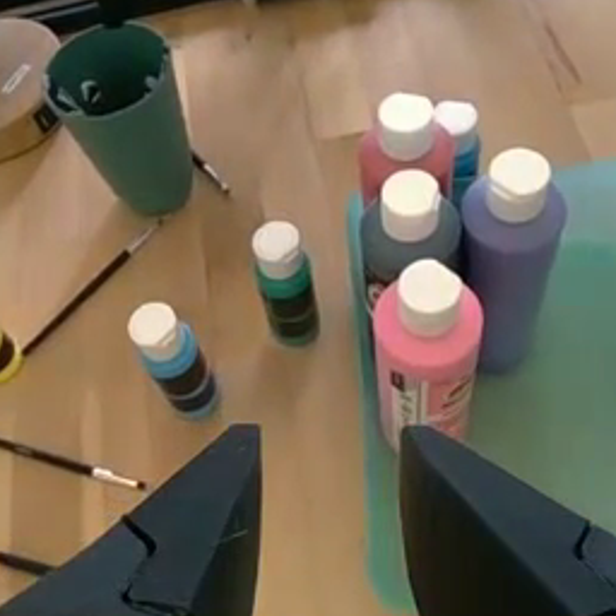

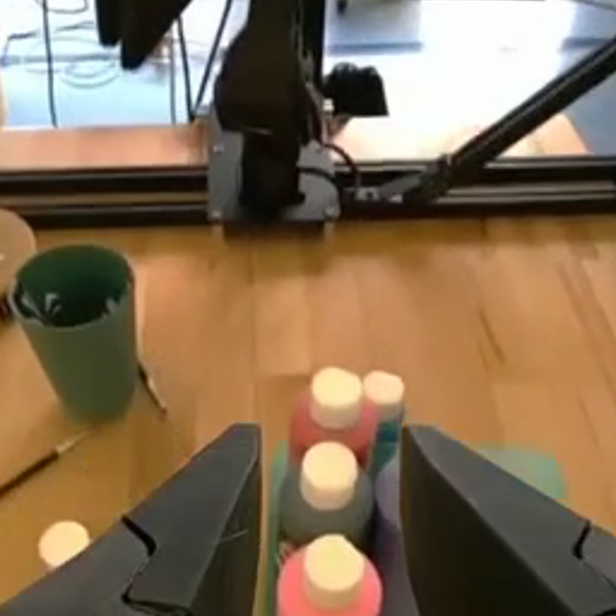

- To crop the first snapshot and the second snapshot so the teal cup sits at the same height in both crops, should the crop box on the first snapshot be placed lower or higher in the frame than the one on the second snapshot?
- higher
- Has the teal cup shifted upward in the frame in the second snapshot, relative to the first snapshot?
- no
